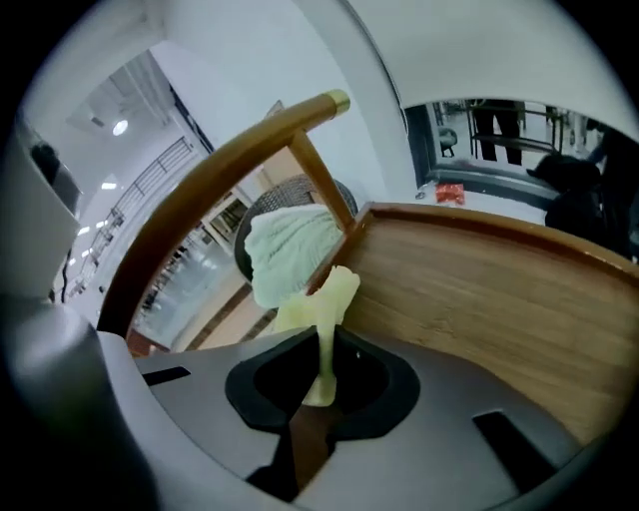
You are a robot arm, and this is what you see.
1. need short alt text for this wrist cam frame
Gripper holding pale yellow cloth beside wooden tray
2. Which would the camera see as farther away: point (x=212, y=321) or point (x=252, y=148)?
That's point (x=212, y=321).
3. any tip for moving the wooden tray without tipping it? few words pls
Keep it level, hold both sides
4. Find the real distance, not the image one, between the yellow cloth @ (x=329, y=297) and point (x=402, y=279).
I'd say 2.4 inches.
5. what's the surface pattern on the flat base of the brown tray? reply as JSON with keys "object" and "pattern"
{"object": "tray", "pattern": "wood grain"}
